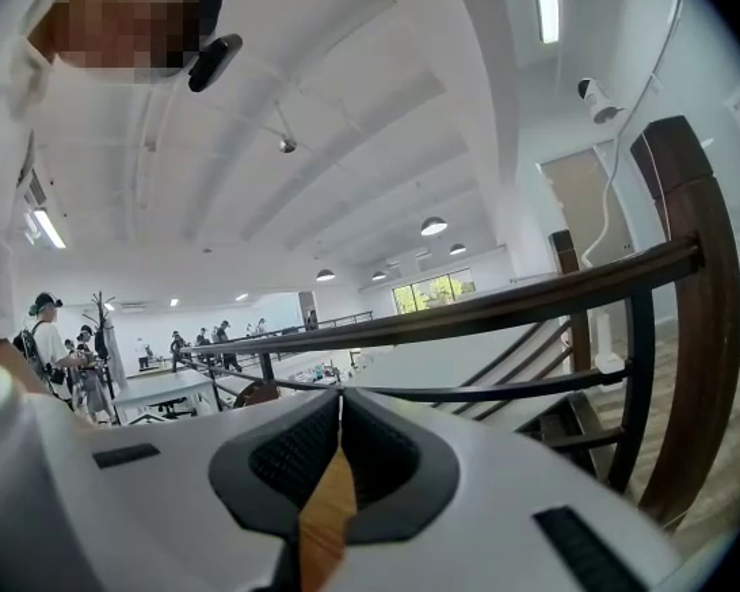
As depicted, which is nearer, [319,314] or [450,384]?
[450,384]

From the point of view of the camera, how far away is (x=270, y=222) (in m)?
4.396

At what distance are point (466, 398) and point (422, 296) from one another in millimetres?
6078

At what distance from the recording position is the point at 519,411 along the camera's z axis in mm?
1562

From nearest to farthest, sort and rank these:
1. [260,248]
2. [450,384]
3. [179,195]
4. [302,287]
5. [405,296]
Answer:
1. [450,384]
2. [179,195]
3. [260,248]
4. [302,287]
5. [405,296]

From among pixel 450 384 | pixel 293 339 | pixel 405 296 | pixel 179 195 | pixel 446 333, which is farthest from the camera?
pixel 405 296

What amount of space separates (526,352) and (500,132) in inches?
72.03

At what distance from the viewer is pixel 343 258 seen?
21.501 ft

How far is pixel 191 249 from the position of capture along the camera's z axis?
12.899 ft

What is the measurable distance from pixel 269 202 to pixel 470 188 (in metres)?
4.742

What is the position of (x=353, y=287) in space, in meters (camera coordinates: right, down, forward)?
(-0.530, -0.256, 6.438)

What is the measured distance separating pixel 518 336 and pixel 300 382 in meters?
1.786

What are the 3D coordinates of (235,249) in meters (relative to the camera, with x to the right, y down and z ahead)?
(-3.554, -1.231, 4.681)

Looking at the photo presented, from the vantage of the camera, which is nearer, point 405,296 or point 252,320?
point 252,320

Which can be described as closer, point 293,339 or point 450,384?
point 293,339

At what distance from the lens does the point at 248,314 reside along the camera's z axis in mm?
5327

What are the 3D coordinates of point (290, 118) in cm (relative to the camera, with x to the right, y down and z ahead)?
(-98.2, -234.9, 205.5)

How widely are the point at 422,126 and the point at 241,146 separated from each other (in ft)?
9.009

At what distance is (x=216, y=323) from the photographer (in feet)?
15.787

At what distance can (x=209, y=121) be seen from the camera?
5.140ft

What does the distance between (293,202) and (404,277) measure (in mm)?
3852

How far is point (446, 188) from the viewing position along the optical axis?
4.546 m

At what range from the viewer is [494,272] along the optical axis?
5.605 m
